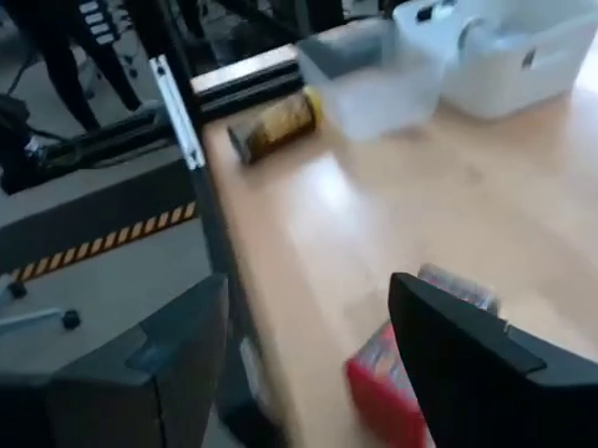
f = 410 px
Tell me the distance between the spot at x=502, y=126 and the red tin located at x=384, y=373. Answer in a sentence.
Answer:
The actual distance between the spot at x=502, y=126 and the red tin located at x=384, y=373 is close to 337 millimetres.
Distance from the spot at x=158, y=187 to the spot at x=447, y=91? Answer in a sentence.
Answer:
The straight-line distance between the spot at x=447, y=91 and the spot at x=158, y=187 is 1669 millimetres.
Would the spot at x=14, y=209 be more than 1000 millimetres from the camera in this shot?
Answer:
Yes.
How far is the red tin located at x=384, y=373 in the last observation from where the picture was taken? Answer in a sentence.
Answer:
The z-distance from the camera to the red tin located at x=384, y=373 in the last observation is 197 millimetres.
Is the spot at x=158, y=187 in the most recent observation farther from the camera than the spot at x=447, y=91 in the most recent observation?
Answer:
Yes.
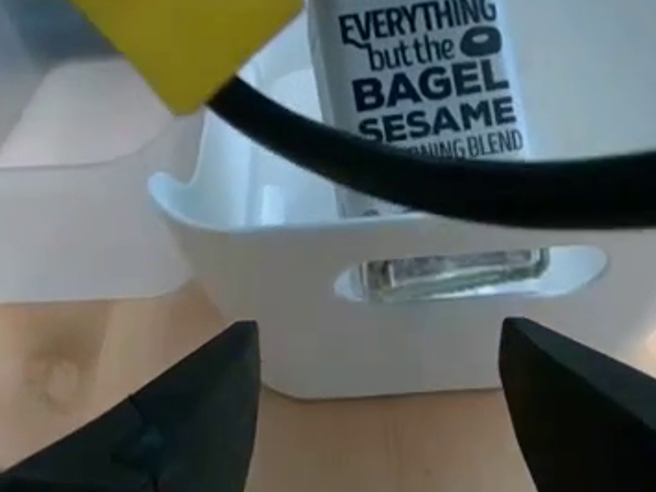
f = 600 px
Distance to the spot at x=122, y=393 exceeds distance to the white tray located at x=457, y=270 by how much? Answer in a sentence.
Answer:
The offset in depth of the spot at x=122, y=393 relative to the white tray located at x=457, y=270 is 49 millimetres.
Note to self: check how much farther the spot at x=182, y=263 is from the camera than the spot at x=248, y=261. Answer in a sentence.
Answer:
From the camera, the spot at x=182, y=263 is more distant than the spot at x=248, y=261 by 72 millimetres.
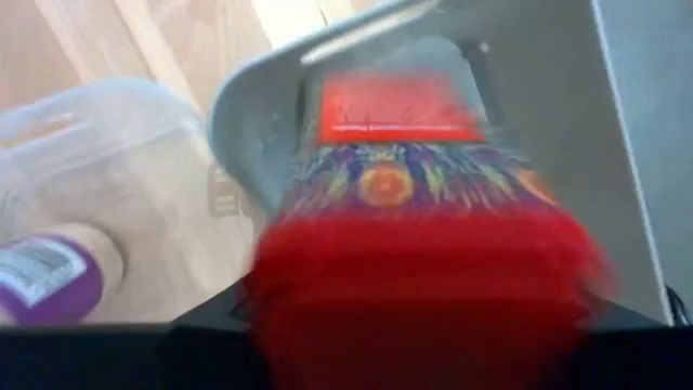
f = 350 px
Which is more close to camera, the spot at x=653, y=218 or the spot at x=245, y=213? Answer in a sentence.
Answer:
The spot at x=653, y=218 and the spot at x=245, y=213 differ in depth, and the closer of them is the spot at x=245, y=213.
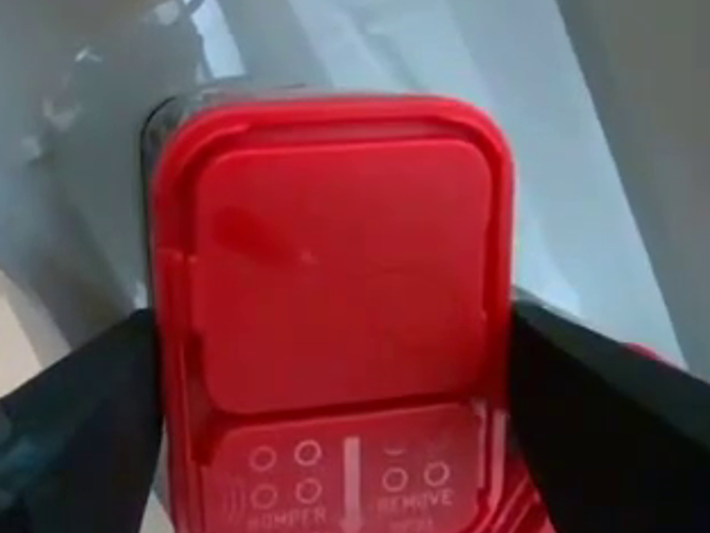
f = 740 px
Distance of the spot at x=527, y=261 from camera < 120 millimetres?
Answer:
No.
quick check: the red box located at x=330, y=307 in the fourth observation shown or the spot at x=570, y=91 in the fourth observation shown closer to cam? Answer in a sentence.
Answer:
Of the red box located at x=330, y=307 in the fourth observation shown and the spot at x=570, y=91 in the fourth observation shown, nearest the camera position is the red box located at x=330, y=307 in the fourth observation shown.
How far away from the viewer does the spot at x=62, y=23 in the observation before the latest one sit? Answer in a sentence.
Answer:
The spot at x=62, y=23 in the observation before the latest one lies at roughly 169 millimetres from the camera.
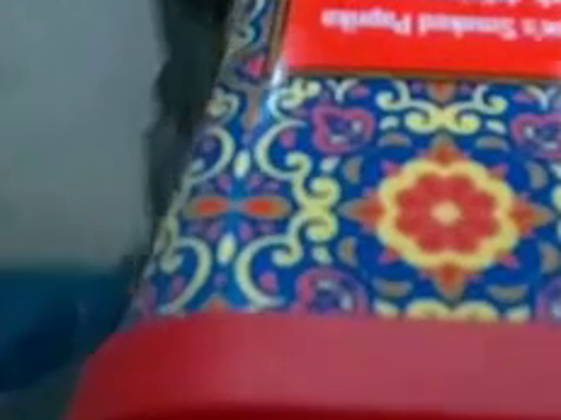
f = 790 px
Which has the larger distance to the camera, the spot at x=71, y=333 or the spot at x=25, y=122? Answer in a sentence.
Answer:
Of the spot at x=71, y=333 and the spot at x=25, y=122, the one sitting further away is the spot at x=25, y=122.
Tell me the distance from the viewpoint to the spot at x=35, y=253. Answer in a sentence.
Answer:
The camera's distance to the spot at x=35, y=253 comes out to 1167 millimetres.
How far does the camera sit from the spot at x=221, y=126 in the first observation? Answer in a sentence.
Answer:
The range from the camera to the spot at x=221, y=126 in the first observation is 564 millimetres.
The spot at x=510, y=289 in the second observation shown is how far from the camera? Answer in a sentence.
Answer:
The spot at x=510, y=289 in the second observation shown is at a depth of 140 millimetres.
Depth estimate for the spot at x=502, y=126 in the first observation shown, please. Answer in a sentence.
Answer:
The estimated depth of the spot at x=502, y=126 in the first observation shown from the camera is 430 millimetres.
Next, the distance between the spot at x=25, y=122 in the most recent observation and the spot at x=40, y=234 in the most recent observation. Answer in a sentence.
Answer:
The distance of the spot at x=25, y=122 in the most recent observation from the spot at x=40, y=234 in the most recent observation is about 184 millimetres.
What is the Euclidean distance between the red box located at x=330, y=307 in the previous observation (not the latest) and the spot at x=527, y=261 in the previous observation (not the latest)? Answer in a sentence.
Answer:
The direct distance between the red box located at x=330, y=307 in the previous observation (not the latest) and the spot at x=527, y=261 in the previous observation (not the latest) works out to 113 millimetres.
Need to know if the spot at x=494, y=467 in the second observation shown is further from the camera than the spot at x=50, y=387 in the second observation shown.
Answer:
No.
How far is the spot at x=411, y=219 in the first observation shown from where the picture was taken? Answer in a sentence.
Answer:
From the lens, the spot at x=411, y=219 in the first observation shown is about 360 millimetres away.
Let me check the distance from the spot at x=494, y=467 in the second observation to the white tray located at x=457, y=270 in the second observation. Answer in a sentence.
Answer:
Measured in 3D, the distance from the spot at x=494, y=467 in the second observation to the white tray located at x=457, y=270 in the second observation is 62 millimetres.
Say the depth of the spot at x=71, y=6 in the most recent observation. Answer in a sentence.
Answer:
From where the picture was taken, the spot at x=71, y=6 in the most recent observation is about 1263 millimetres away.
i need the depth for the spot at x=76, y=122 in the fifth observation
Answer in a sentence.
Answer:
The estimated depth of the spot at x=76, y=122 in the fifth observation from the camera is 1207 millimetres.
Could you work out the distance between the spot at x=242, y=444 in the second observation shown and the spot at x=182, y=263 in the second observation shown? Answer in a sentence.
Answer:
The distance from the spot at x=242, y=444 in the second observation shown to the spot at x=182, y=263 in the second observation shown is 110 millimetres.
